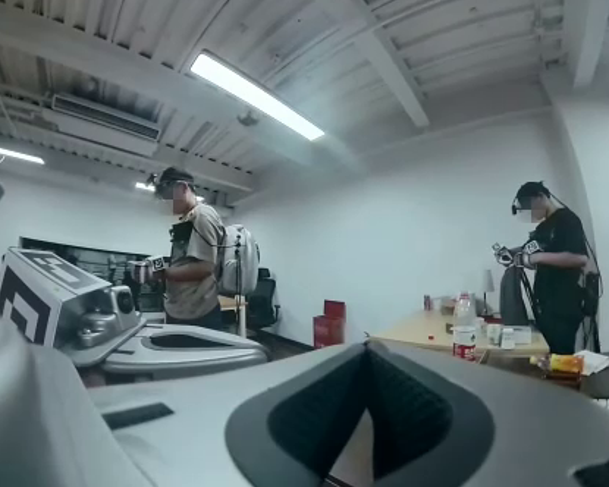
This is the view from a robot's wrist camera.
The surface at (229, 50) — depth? About 1.45 m.
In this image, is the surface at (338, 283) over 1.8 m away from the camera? Yes.
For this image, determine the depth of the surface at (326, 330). About 2.35 m.
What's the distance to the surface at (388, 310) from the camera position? About 2.05 m.
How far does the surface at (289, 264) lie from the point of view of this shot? About 3.12 m.
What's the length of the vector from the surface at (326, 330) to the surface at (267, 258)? About 1.56 m.
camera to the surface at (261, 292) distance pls About 3.27 m.
